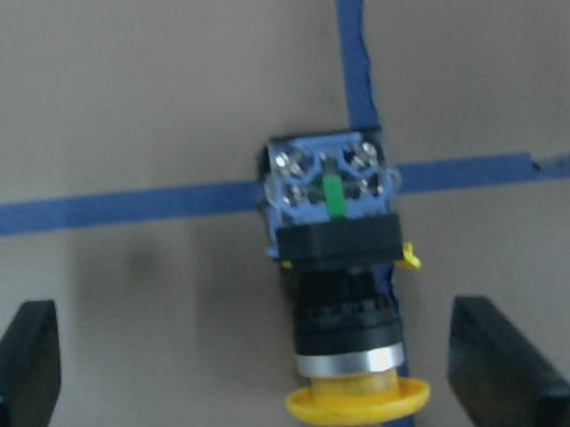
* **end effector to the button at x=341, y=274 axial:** 1.8 cm
